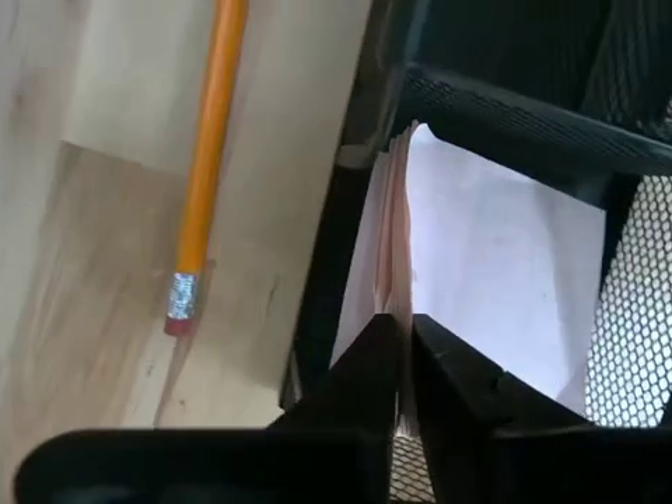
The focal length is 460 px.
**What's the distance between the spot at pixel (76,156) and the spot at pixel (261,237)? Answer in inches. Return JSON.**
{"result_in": 2.1}

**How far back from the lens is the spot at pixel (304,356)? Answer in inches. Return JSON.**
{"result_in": 5.9}

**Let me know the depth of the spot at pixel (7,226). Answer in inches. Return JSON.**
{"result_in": 5.0}

